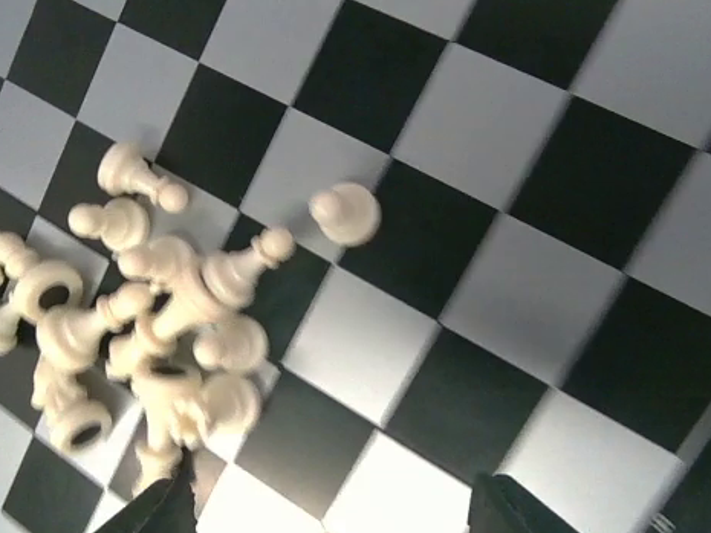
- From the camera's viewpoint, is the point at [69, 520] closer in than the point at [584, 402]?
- no
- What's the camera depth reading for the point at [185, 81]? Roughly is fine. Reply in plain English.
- It's about 17 centimetres away.
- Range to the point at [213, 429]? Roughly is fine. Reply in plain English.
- 16 centimetres.
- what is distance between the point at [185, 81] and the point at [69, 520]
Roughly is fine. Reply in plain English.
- ~14 centimetres
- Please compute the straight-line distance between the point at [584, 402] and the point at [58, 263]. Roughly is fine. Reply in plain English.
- Somewhere around 15 centimetres.
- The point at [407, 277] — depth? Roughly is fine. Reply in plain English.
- 16 centimetres or so.
